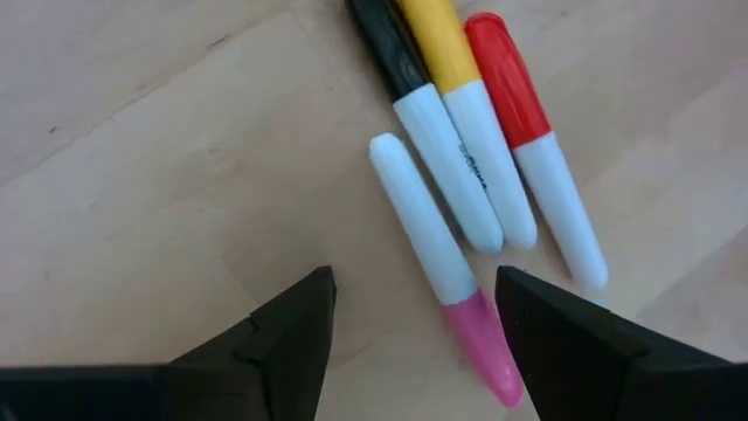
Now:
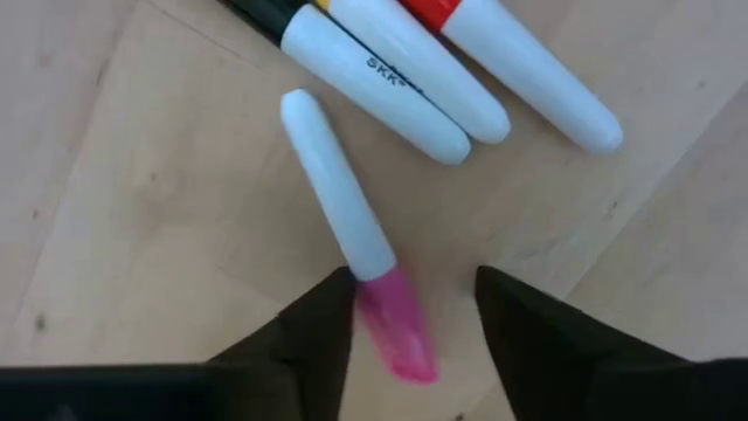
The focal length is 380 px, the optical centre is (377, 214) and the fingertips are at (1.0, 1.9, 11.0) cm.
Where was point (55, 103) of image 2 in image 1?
[151, 43]
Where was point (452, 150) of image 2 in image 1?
[489, 241]
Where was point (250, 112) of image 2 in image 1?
[333, 138]
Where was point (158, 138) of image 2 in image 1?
[236, 120]
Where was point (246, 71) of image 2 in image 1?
[346, 105]
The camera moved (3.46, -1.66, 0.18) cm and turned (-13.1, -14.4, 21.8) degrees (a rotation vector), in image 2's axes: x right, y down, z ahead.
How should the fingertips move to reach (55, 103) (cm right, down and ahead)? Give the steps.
Match in image 1: (151, 43)
Lens distortion: small
Corrected for the turn = (151, 43) rotated by (13.1, 14.4, -21.8) degrees = (189, 40)
Disparity in x = 189 - 55 = 134 px
Pixels from centre = 189 - 377 = -188 px
Depth = (focal length · move right - pixels from centre · move ahead) / disparity = (380 · 3.46 - (-188) · 0.18) / 134 = (1314.8 - (-33.84)) / 134 = 1348.64 / 134 = 10.1 cm
Right of the camera ≈ -8.7 cm
Down from the camera ≈ -3.0 cm
From the fingertips = (right, down, depth) - fingertips = (-8.7, -3.0, 10.1) - (1.0, 1.9, 11.0) = (-9.7, -4.9, -0.9) cm
Between the fingers? no
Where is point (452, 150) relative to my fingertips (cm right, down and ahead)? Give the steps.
Match in image 1: (489, 241)
Lens distortion: small
Corrected for the turn = (489, 241) rotated by (13.1, 14.4, -21.8) degrees = (591, 83)
Disparity in x = 591 - 452 = 139 px
Pixels from centre = 591 - 377 = 214 px
Depth = (focal length · move right - pixels from centre · move ahead) / disparity = (380 · 3.46 - 214 · 0.18) / 139 = (1314.8 - 38.52) / 139 = 1276.28 / 139 = 9.2 cm
Right of the camera = (x - centre x) · depth / focal length = (452 - 377) · 9.2 / 380 = 1.8 cm
Down from the camera = (y - centre y) · depth / focal length = (150 - 214) · 9.2 / 380 = -1.5 cm
From the fingertips = (right, down, depth) - fingertips = (1.8, -1.5, 9.2) - (1.0, 1.9, 11.0) = (0.8, -3.4, -1.8) cm
Between the fingers? no
